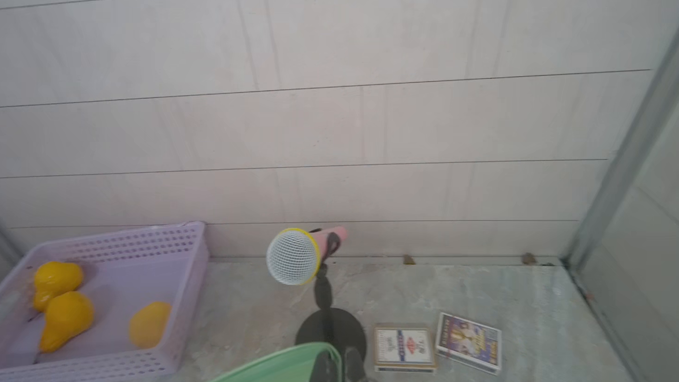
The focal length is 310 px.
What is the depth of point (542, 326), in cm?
49.8
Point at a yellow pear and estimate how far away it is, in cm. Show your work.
Pixel: (68, 312)
Edges: (49, 302), (73, 337)
Size in the image = sqrt((73 - 49)^2 + (337 - 302)^2) = 42 px
True size ≈ 7.1 cm
Distance = focal length * true size / size in the image = 310 * 7.1 / 42 = 52.4 cm
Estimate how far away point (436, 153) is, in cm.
52.5
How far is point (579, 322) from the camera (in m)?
0.50
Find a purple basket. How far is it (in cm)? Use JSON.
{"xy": [142, 265], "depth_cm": 66.7}
